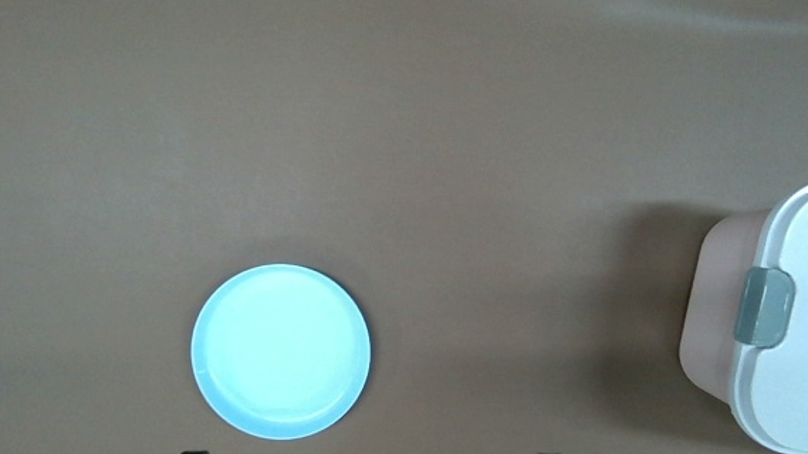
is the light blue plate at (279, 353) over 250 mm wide no
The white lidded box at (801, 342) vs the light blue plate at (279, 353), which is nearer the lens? the white lidded box
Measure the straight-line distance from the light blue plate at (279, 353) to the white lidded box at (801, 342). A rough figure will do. 485 mm
